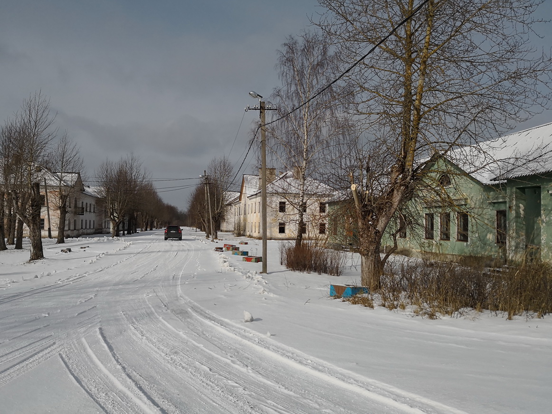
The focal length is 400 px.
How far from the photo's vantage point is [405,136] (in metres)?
8.82

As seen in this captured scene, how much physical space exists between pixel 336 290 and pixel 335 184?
13.2ft

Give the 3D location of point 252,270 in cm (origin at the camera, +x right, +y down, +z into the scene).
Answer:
(-84, 225, 1439)

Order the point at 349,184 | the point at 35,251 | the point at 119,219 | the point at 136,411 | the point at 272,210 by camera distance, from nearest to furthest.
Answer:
the point at 136,411 → the point at 349,184 → the point at 35,251 → the point at 272,210 → the point at 119,219

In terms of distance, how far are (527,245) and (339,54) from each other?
5.95m

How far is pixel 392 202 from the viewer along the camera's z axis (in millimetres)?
9141

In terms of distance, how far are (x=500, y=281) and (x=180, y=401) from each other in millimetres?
6085

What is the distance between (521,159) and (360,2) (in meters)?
4.57

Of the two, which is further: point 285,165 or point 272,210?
point 272,210

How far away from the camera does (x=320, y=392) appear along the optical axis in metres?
3.88

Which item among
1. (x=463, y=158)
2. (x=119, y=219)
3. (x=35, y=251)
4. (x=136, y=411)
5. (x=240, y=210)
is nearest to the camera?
(x=136, y=411)

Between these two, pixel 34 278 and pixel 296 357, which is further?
pixel 34 278

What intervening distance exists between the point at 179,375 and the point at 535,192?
57.3 ft

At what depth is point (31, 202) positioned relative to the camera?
19562 mm

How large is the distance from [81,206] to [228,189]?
24075 millimetres

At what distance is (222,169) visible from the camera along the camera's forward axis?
4788 cm

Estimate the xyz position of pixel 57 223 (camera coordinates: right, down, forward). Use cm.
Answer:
(-2701, 203, 5009)

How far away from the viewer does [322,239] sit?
15594 mm

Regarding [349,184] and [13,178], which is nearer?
[349,184]

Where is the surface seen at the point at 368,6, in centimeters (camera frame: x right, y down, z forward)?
(195, -423, 854)

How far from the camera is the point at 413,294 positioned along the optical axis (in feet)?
26.0

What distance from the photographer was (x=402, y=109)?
880cm

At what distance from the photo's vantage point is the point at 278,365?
468cm
